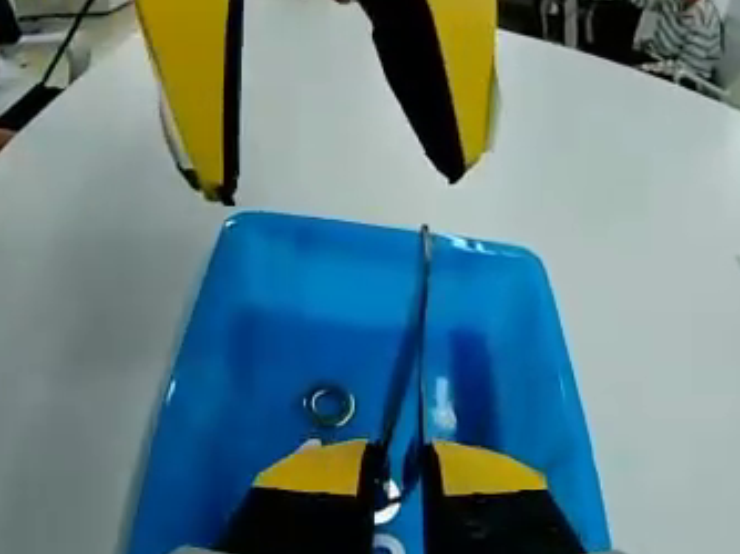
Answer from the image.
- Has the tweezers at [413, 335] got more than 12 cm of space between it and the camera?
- yes
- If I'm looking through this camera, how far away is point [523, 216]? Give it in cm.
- ~28.4 cm
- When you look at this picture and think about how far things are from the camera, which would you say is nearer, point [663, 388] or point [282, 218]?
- point [282, 218]
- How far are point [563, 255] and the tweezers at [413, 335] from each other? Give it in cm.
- ~12.1 cm
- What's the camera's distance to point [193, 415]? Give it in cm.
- ~13.2 cm
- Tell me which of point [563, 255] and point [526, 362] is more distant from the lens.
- point [563, 255]
